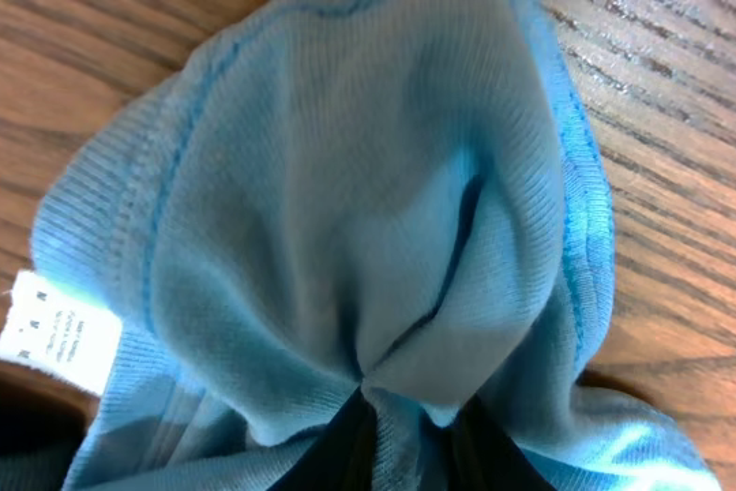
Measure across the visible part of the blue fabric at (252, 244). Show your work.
Real size ≈ 10.5 cm
Edges: (33, 245), (612, 244)
Size in pixels = sqrt((612 - 33)^2 + (245 - 244)^2) = 579 px
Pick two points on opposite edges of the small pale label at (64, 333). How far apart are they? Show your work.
Real size ≈ 2.4 cm
Edges: (9, 313), (115, 352)
Size in pixels = sqrt((115 - 9)^2 + (352 - 313)^2) = 113 px
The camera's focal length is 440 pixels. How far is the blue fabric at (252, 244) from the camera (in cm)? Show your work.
Distance from the camera = focal length * real size / size in pixels = 440 * 10.5 / 579 = 8.0 cm
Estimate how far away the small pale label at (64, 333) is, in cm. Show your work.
Distance from the camera = focal length * real size / size in pixels = 440 * 2.4 / 113 = 9.3 cm
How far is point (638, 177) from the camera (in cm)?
8.0
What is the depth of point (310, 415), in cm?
8.8
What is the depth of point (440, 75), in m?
0.068
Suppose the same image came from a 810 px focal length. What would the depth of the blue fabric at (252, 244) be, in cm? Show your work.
Distance from the camera = focal length * real size / size in pixels = 810 * 10.5 / 579 = 14.7 cm
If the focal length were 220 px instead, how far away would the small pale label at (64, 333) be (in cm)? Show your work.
Distance from the camera = focal length * real size / size in pixels = 220 * 2.4 / 113 = 4.7 cm
